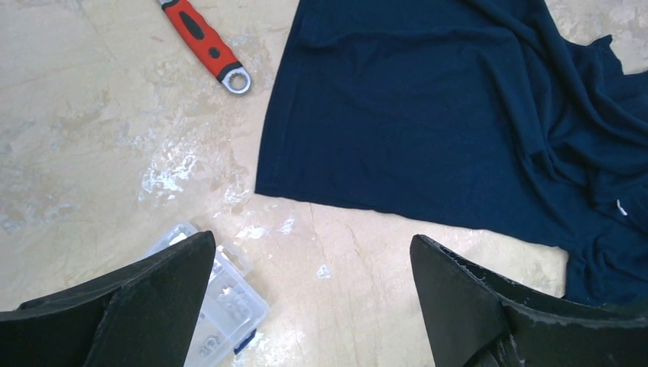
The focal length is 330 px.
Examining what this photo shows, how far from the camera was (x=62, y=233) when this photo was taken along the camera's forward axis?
0.36 m

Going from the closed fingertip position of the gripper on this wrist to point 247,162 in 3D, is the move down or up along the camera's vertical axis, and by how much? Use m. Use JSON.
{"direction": "up", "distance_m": 0.051}

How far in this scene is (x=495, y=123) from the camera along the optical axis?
0.43 meters

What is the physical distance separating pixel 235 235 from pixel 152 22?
0.879 ft

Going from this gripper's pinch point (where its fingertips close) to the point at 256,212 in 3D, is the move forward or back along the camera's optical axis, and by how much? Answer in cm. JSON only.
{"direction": "forward", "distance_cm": 23.9}

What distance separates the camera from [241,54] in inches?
15.55

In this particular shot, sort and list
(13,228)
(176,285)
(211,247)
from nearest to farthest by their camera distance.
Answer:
(176,285)
(211,247)
(13,228)

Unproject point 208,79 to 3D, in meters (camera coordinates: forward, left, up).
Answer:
(0.388, 0.141, 0.125)

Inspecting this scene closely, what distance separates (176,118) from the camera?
38.1 cm

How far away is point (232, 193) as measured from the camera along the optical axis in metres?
0.39

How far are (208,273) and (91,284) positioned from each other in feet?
0.18

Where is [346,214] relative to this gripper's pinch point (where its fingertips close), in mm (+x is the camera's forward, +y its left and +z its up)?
(253, -29, -11)

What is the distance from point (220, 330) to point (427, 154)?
1.025 feet

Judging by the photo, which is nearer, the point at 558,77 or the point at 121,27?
the point at 121,27

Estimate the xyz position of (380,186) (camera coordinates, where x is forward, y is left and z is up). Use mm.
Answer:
(404, -63, -2)

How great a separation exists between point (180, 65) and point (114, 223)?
0.20 metres

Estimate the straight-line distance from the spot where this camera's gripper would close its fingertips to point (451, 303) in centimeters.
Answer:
6.7

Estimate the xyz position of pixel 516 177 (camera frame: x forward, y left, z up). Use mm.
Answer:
(428, -246, 9)

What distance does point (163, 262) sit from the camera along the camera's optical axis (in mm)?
103

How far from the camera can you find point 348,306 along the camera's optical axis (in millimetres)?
395

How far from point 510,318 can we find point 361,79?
37.5cm

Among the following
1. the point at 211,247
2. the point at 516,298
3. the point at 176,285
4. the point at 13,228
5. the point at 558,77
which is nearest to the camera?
the point at 516,298

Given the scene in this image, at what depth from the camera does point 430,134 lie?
0.42m

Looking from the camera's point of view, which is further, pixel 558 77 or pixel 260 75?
pixel 558 77

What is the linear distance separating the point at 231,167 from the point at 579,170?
1.461 feet

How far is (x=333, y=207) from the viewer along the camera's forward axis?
0.40 m
